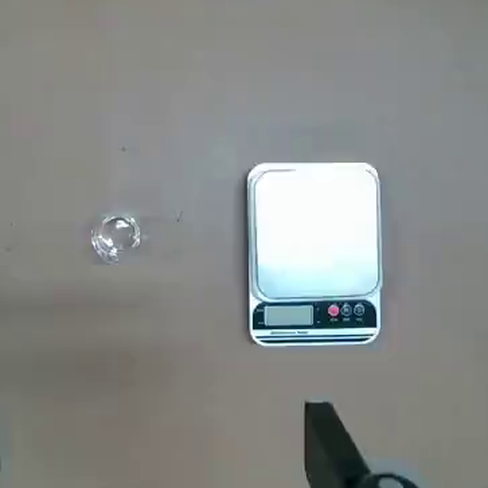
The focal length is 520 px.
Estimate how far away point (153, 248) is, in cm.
59.4
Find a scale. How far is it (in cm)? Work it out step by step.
Position in the image: (315, 278)
Edges: (313, 164), (315, 345)
Apparent size = √((315 - 313)² + (345 - 164)²) = 181 px
True size ≈ 19.9 cm
Depth = focal length · true size / apparent size = 520 · 19.9 / 181 = 57.2 cm
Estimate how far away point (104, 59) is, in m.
0.590
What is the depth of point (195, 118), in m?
0.593
